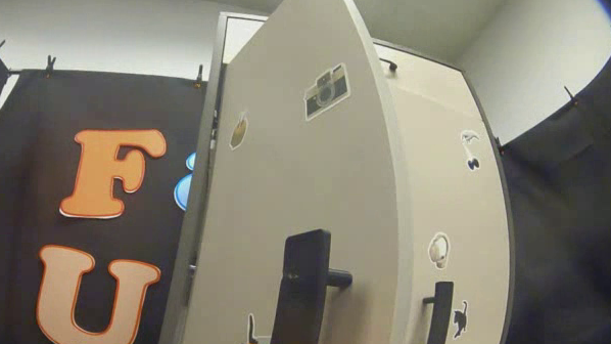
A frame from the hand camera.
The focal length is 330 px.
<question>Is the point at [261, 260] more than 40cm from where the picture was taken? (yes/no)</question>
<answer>No</answer>
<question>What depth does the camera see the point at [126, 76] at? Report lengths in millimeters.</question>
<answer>About 874mm</answer>
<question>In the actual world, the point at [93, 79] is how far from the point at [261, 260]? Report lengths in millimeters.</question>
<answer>About 951mm</answer>
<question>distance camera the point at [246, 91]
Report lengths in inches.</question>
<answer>About 15in</answer>
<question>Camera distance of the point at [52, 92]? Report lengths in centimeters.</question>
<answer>About 78cm</answer>
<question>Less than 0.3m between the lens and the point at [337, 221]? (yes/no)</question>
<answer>Yes</answer>
